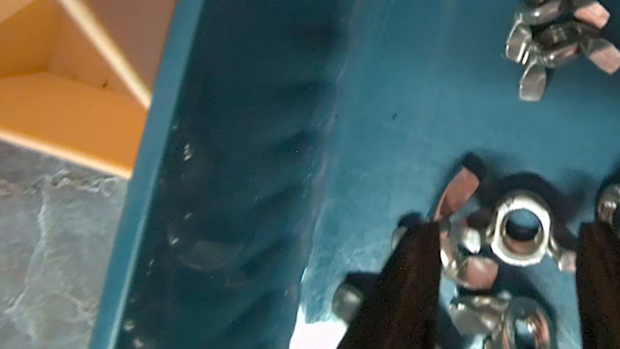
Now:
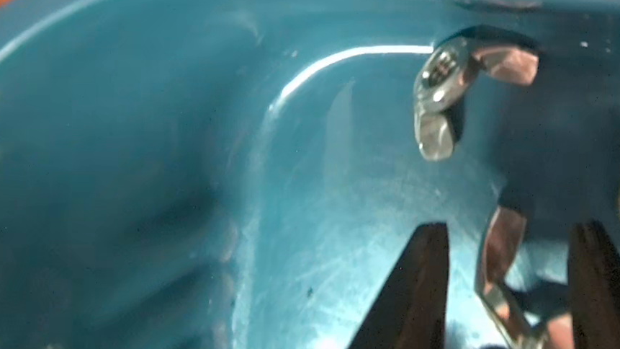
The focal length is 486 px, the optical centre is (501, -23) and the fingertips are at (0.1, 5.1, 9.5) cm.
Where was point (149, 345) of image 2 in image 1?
[288, 122]
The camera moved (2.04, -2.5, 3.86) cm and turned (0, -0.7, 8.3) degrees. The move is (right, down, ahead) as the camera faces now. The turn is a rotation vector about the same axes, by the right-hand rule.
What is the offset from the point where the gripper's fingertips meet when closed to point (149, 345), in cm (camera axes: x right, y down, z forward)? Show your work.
Match in image 1: (288, 122)
Lens distortion: small
With the camera's turn undone = (288, 122) rotated by (0, 0.7, -8.3) degrees = (318, 150)
Disparity in y = 150 - 345 = -195 px
Pixels from centre = 150 - (-23) = 173 px
Depth = (focal length * move down - pixels from centre * move ahead) / disparity = (486 * (-2.5) - 173 * 3.86) / (-195) = (-1215 - 667.78) / (-195) = -1882.78 / (-195) = 9.7 cm
Right of the camera: about -7.0 cm
Down from the camera: about 6.8 cm
Offset = (right, down, depth) - fingertips = (-7.0, 6.8, 9.7) - (0.1, 5.1, 9.5) = (-7.1, 1.7, 0.2) cm
Between the fingers? no
